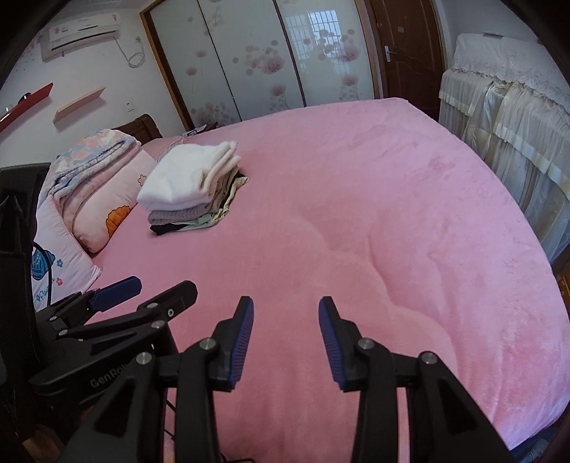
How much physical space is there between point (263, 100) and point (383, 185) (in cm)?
201.0

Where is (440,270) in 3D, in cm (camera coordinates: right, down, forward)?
(22.9, 3.7, 26.1)

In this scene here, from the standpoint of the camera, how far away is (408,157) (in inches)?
20.43

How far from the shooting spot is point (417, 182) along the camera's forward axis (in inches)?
16.41

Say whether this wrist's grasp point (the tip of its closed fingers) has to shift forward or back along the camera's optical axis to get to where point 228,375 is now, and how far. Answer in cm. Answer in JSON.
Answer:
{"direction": "back", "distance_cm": 6.3}

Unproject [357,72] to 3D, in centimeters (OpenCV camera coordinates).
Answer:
(69.0, -165.0, 151.0)

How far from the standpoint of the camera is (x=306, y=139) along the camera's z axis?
0.813 m

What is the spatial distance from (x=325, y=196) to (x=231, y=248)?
22.1 centimetres

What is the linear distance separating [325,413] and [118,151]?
1.179 m

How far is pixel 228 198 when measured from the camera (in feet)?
1.861

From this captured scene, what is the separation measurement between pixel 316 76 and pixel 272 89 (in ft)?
1.512

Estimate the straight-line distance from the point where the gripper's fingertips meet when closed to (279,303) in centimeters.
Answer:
16.9

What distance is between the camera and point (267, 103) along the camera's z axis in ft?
6.191

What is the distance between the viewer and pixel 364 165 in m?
0.526

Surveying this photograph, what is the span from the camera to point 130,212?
75.1 cm

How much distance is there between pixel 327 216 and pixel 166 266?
351mm

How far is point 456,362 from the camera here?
6.54 inches

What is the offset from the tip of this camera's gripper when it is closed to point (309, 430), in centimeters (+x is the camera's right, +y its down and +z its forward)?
(2.3, 15.4, 3.5)

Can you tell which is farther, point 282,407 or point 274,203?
point 274,203

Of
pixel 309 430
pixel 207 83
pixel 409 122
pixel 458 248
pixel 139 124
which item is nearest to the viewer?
pixel 309 430

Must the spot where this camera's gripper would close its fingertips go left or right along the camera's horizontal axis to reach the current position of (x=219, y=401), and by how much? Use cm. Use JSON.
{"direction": "left", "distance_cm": 8.2}

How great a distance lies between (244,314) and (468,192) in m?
0.533

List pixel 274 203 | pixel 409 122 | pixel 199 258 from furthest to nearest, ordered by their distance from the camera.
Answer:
pixel 409 122, pixel 274 203, pixel 199 258

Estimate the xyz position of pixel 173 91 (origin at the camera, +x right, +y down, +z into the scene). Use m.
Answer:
(-1.272, -1.739, 1.767)

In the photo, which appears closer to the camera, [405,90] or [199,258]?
[199,258]

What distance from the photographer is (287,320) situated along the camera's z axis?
270 mm

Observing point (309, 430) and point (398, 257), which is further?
point (398, 257)
